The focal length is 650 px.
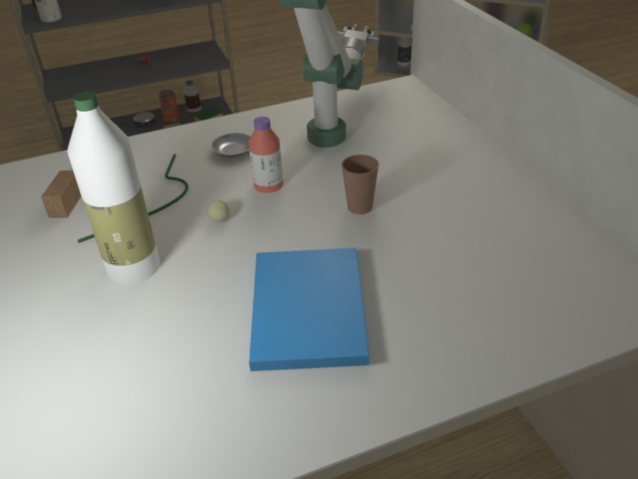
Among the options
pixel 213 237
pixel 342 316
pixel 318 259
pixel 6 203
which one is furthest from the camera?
pixel 6 203

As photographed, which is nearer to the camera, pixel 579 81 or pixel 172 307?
pixel 172 307

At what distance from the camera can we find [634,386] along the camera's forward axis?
3.801 feet

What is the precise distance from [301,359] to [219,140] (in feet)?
2.12

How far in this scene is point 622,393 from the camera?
3.920 ft

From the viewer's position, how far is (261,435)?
32.61 inches

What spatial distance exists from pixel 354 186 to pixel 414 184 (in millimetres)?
164

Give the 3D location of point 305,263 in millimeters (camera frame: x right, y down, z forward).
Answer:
(-21, 38, 1055)

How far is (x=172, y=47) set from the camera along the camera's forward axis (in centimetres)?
271.2

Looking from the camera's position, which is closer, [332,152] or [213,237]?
[213,237]

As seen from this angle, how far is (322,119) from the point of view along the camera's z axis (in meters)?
1.35

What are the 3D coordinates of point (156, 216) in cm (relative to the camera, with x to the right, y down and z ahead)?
(-29.9, -4.2, 120.6)

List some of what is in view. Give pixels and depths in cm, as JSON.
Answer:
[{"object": "bottle", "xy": [265, 157], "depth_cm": 120.3}, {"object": "bowl", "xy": [231, 144], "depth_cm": 139.1}, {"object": "cup", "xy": [360, 182], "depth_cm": 113.3}, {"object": "box", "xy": [307, 310], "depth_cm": 97.0}]

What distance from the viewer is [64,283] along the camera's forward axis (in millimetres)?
1071

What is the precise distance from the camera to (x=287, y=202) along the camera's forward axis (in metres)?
1.23

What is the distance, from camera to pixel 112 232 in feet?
3.27

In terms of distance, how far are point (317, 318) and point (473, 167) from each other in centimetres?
52.4

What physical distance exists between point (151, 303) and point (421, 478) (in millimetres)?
768
